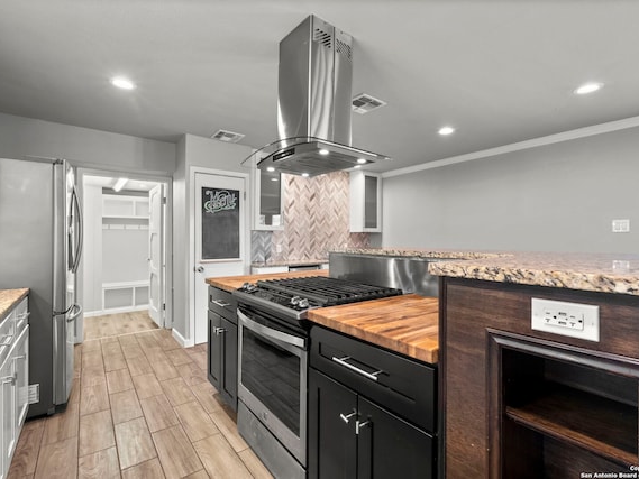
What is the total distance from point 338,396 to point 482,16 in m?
2.18

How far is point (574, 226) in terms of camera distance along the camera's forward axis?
3.81 metres

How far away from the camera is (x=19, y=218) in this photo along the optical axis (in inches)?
84.8

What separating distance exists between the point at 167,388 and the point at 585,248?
4.70 meters

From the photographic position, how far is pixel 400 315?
53.2 inches

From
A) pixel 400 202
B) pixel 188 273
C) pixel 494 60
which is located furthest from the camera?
pixel 400 202

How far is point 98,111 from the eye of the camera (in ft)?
10.3

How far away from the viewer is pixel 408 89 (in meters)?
2.76

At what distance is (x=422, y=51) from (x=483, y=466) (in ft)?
7.63

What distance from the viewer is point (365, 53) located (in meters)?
2.20

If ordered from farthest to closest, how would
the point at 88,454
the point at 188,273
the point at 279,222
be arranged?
1. the point at 279,222
2. the point at 188,273
3. the point at 88,454

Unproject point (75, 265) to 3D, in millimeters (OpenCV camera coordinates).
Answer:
(-1895, 201, 2456)

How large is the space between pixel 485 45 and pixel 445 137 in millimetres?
2090

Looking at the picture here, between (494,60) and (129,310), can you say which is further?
(129,310)

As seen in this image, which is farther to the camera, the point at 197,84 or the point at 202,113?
the point at 202,113

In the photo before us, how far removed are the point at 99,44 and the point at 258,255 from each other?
3.13 meters

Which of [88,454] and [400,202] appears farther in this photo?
[400,202]

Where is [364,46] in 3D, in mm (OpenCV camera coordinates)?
(299, -1288, 2117)

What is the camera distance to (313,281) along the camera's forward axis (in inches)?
86.3

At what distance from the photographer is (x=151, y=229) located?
16.2 ft

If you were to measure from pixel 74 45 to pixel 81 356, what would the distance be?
3068 millimetres

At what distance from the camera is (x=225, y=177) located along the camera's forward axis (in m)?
4.12

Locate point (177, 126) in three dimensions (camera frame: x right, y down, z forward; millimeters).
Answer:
(-1599, -1281, 3573)
